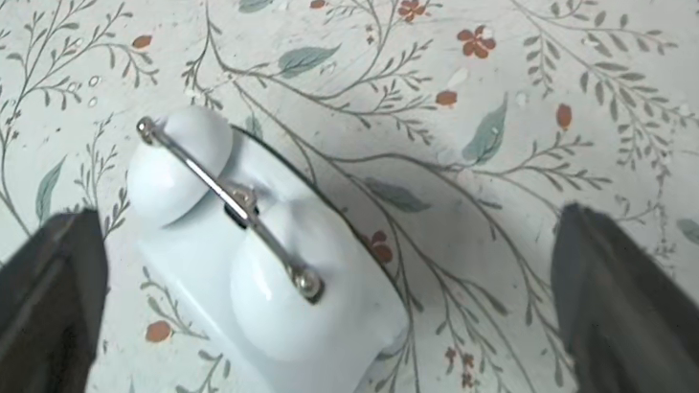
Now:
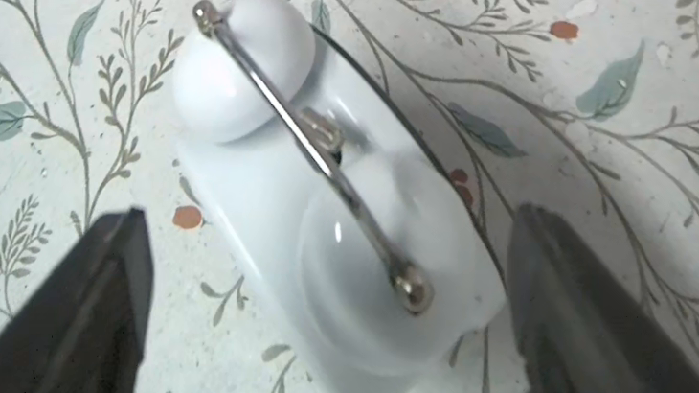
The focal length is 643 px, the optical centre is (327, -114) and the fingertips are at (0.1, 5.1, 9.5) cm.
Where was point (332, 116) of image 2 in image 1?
[248, 183]
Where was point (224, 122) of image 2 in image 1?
[166, 206]
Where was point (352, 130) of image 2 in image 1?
[262, 188]
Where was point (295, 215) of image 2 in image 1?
[228, 266]
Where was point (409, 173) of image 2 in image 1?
[302, 208]
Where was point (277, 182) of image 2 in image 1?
[212, 245]
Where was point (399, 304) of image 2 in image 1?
[306, 304]
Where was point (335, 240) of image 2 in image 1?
[259, 275]
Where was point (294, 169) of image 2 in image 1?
[224, 231]
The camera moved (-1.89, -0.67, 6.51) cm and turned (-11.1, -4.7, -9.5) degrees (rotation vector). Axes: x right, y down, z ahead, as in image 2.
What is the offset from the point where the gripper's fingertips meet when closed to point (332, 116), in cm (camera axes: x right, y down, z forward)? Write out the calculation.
In image 1: (248, 183)
Lens distortion: small, but non-square pixels can throw off triangulation
Depth by eye: about 14.4 cm
Right of the camera: about 0.1 cm
Down from the camera: about 4.8 cm
Offset = (right, down, depth) - fingertips = (0.1, 4.8, 14.4) - (0.1, 5.1, 9.5) = (0.0, -0.3, 4.9) cm
Between the fingers? no
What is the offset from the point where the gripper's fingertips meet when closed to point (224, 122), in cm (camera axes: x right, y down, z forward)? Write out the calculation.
In image 1: (166, 206)
Lens distortion: small, but non-square pixels can throw off triangulation
Depth by eye: about 14.3 cm
Right of the camera: about -2.3 cm
Down from the camera: about 4.9 cm
Offset = (right, down, depth) - fingertips = (-2.3, 4.9, 14.3) - (0.1, 5.1, 9.5) = (-2.4, -0.2, 4.8) cm
Between the fingers? no
